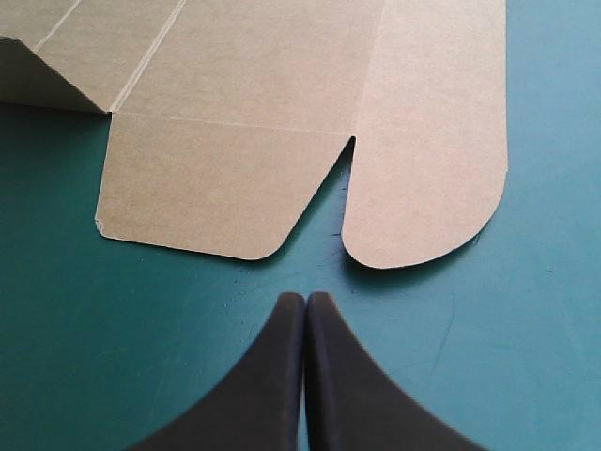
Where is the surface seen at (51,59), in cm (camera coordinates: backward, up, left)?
(-38.5, 11.8, 20.4)

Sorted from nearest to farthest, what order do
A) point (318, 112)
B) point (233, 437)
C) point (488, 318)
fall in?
point (233, 437)
point (488, 318)
point (318, 112)

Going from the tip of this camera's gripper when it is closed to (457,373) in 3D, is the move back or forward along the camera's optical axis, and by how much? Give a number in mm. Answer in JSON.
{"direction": "forward", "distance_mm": 112}

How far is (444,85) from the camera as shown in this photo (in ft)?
1.143

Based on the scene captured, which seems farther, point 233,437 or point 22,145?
point 22,145

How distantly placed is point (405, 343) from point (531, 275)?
0.083 m

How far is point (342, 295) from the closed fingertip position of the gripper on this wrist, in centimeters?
14.1

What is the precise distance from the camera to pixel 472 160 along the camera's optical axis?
307 millimetres

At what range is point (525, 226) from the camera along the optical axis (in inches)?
10.99

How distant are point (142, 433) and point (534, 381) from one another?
0.193 metres

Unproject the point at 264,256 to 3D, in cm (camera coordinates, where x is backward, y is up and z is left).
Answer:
(-27.3, -3.1, 2.1)

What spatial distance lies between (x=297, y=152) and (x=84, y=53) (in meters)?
0.210

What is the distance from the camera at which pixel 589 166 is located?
30.1 centimetres

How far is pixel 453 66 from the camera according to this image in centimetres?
36.1

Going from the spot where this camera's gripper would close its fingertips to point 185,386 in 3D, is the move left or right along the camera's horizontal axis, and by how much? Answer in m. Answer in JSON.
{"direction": "left", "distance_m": 0.059}

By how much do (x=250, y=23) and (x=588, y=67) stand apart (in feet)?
0.885

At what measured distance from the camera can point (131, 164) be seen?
31.8cm

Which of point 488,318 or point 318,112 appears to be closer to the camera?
point 488,318

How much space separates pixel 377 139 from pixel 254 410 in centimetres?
27.0

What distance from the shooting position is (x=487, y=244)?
274 millimetres

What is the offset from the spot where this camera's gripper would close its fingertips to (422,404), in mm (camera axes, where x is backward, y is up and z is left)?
(-105, -66, -58)

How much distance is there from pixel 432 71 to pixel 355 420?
33.4 centimetres

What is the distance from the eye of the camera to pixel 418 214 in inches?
11.20

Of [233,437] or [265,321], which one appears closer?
[233,437]

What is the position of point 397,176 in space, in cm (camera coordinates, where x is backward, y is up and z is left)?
(-30.1, 1.8, -6.4)

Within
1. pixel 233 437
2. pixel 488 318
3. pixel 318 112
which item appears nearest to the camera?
pixel 233 437

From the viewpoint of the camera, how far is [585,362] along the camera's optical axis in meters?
0.235
